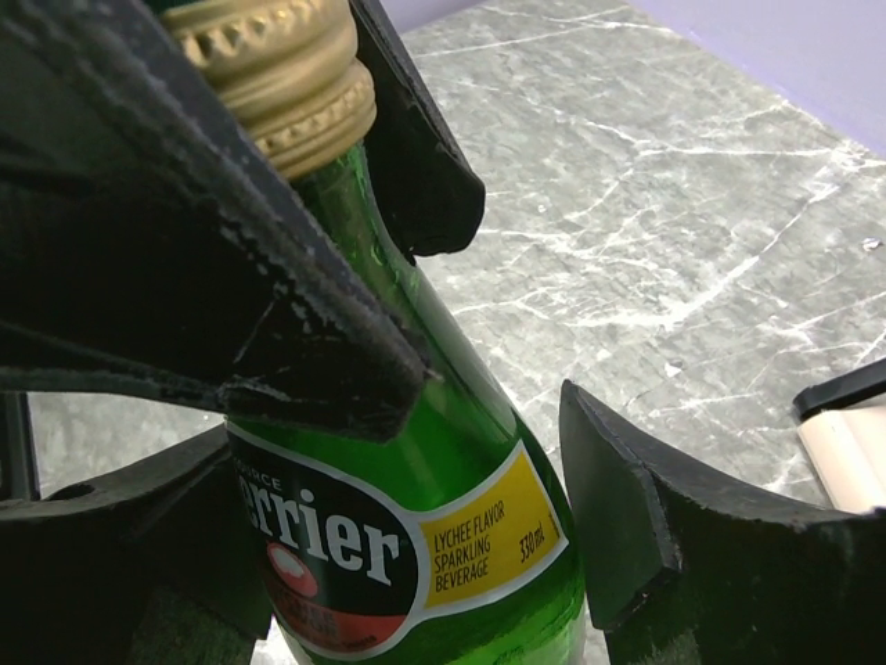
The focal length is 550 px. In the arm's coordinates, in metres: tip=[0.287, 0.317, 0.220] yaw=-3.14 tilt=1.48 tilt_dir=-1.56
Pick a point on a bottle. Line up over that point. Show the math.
Bottle: at (422, 546)
Where the gripper would land: (482, 559)
Offset right in the image ≈ 0.007 m, after correcting for the viewing angle (in raw pixels, the point is left of the landing spot)
Offset up in the image ≈ -0.051 m, after correcting for the viewing angle (in raw pixels, the point is above the landing spot)
Image right, in the arm's axes = (cos(yaw), sin(yaw)) = (cos(-3.14), sin(-3.14)) = (-1.000, -0.002)
Image up, in the arm's axes = (-sin(yaw), cos(yaw)) = (0.002, -1.000)
Move = offset right × image right + offset up × image up = 0.007 × (-1.000, -0.002) + (-0.051) × (0.002, -1.000) = (-0.007, 0.051) m
New position = tip + move = (0.287, 0.317) + (-0.007, 0.051) = (0.280, 0.368) m
Length of the move = √((-0.007)² + 0.051²) = 0.051 m
Already lined up (within 0.02 m)? 0.051 ≥ 0.02, so no
